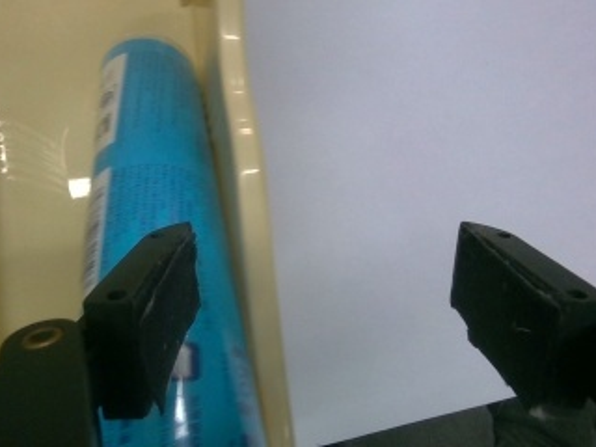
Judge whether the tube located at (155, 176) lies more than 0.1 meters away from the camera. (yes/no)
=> Yes
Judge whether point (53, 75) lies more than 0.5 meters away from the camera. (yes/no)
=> No
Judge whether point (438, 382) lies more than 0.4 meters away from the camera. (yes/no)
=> No
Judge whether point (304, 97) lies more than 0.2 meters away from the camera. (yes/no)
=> Yes
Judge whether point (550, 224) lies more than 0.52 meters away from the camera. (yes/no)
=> No
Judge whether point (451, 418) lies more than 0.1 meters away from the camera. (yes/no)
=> Yes
